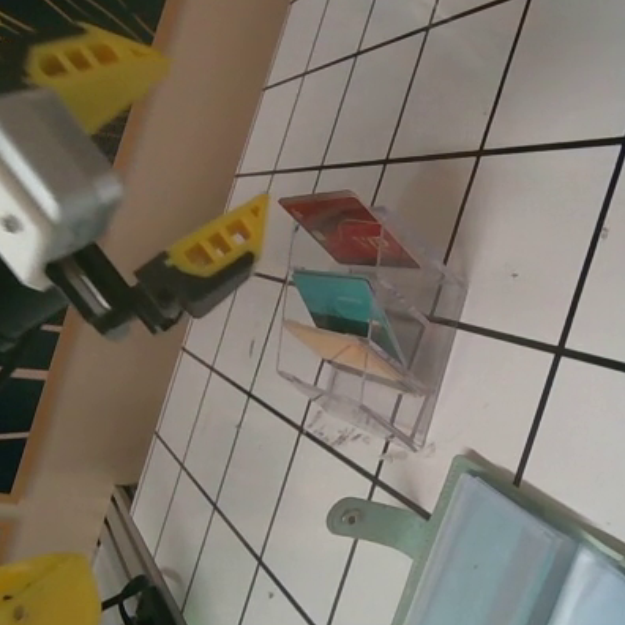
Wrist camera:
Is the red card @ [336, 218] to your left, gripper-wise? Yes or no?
Yes.
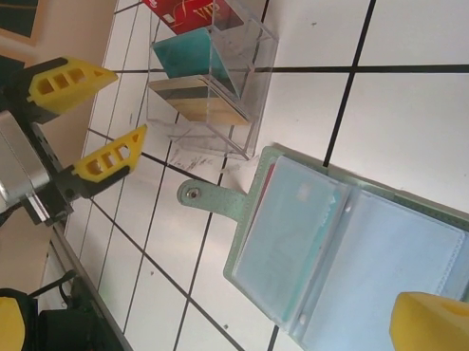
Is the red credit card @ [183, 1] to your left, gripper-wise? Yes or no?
Yes.
